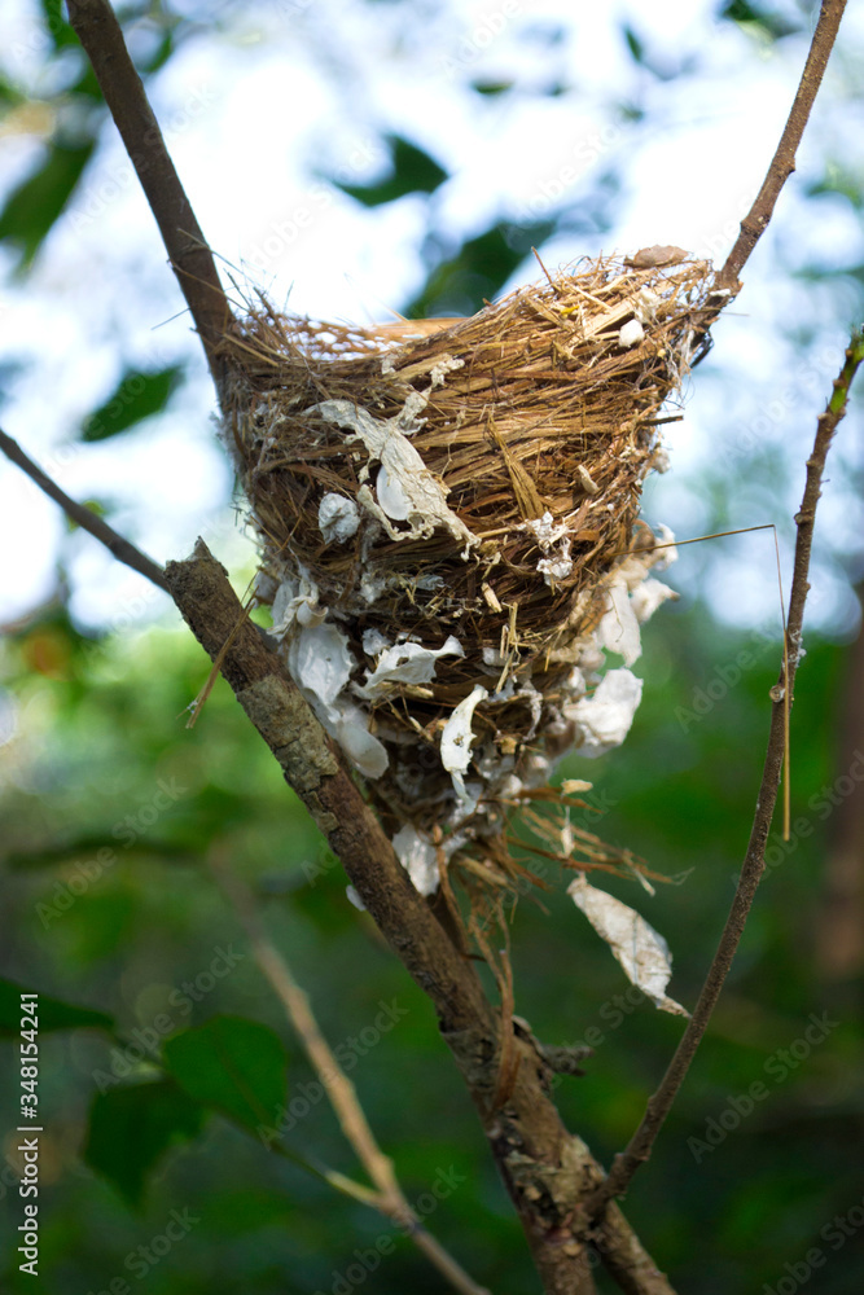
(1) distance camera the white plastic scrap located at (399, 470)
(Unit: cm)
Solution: That's 16.2 centimetres.
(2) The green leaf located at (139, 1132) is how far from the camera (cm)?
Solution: Somewhere near 19.1 centimetres.
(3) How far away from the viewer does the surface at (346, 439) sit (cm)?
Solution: The camera is 16.7 centimetres from the surface at (346, 439).
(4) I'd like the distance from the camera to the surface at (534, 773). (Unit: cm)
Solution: Maybe 18.6 centimetres.
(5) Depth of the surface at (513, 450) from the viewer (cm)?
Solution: Maybe 17.0 centimetres.
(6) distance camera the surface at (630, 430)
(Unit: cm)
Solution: About 17.4 centimetres from the camera.
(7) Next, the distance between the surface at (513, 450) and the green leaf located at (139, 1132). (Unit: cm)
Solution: About 13.2 centimetres apart.
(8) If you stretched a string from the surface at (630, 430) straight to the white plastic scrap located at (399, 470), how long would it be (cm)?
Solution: I get 3.9 centimetres.
